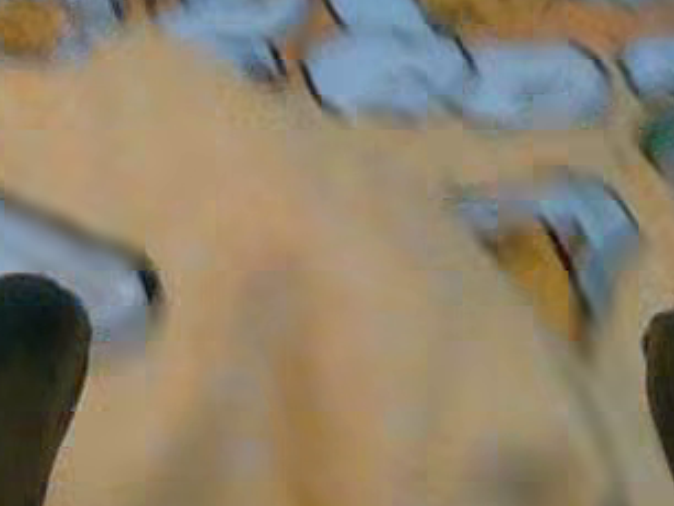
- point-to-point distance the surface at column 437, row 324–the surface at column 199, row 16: 395 mm
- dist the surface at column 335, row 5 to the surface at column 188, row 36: 110 mm
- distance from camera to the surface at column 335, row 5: 596 mm
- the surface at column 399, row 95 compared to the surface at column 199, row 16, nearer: the surface at column 399, row 95
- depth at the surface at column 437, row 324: 241 mm
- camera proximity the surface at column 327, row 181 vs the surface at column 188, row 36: the surface at column 327, row 181
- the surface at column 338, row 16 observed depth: 580 mm
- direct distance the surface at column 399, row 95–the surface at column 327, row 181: 209 mm
